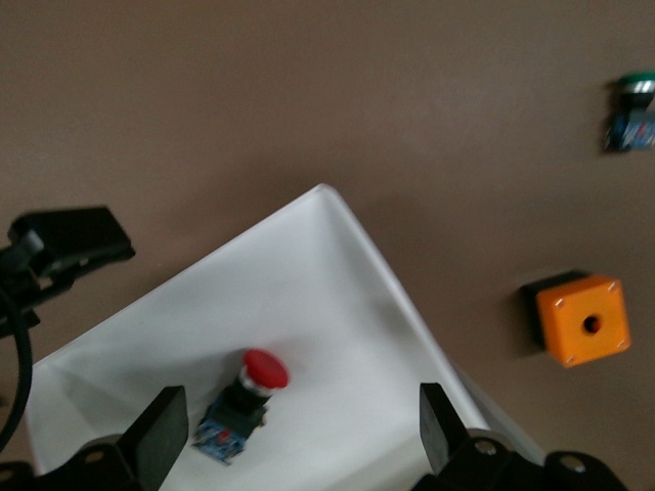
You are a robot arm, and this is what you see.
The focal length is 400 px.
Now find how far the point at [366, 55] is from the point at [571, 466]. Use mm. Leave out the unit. 415
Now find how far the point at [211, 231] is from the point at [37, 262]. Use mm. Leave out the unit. 249
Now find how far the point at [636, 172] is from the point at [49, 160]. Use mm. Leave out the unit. 655
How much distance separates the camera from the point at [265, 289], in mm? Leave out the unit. 299
